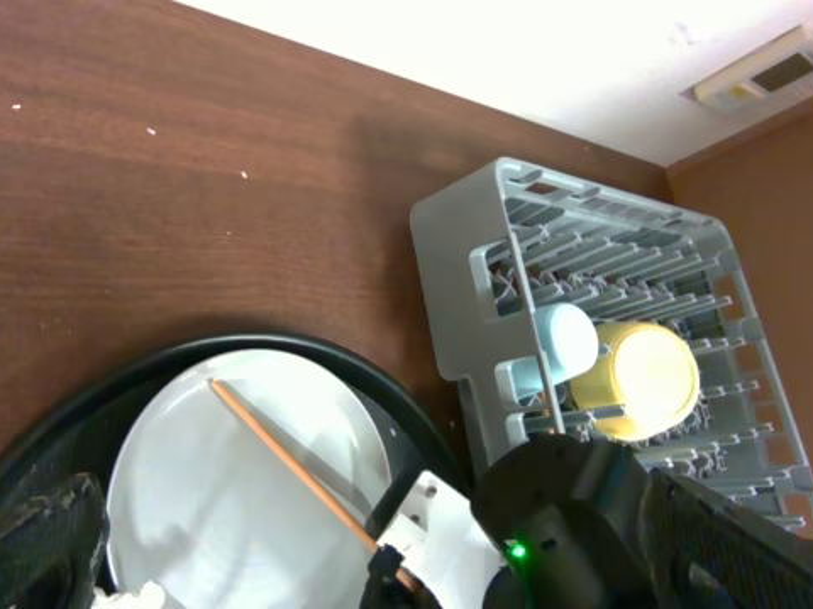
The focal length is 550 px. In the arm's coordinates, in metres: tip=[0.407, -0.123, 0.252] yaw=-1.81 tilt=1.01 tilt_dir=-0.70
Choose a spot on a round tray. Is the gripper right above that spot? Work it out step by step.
Round tray: pixel (68, 445)
Going straight down, the gripper lands at: (89, 521)
Gap right in the picture ≈ -0.019 m
Gap up in the picture ≈ 0.039 m
Picture right, in the arm's axes = (cos(yaw), sin(yaw)) = (cos(-1.81), sin(-1.81)) = (-0.237, -0.972)
Picture up, in the arm's axes = (-sin(yaw), cos(yaw)) = (0.972, -0.237)
Move = gap right × picture right + gap up × picture up = -0.019 × (-0.237, -0.972) + 0.039 × (0.972, -0.237) = (0.042, 0.009) m
Target = tip + move = (0.407, -0.123) + (0.042, 0.009) = (0.449, -0.114) m
Distance to move = √(0.042² + 0.009²) = 0.043 m
Lined up (within 0.02 m)? 0.043 ≥ 0.02, so no
